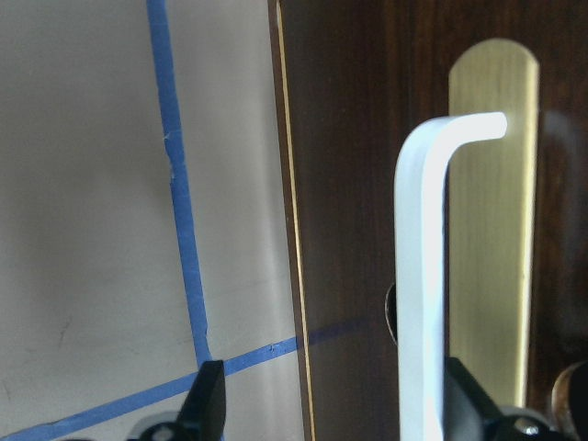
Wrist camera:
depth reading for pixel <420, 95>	6.1 inches.
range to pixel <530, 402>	5.3 inches.
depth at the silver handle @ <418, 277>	5.2 inches.
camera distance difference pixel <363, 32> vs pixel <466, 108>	1.6 inches.
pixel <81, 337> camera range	8.9 inches.
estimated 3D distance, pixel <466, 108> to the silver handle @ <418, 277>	2.2 inches.
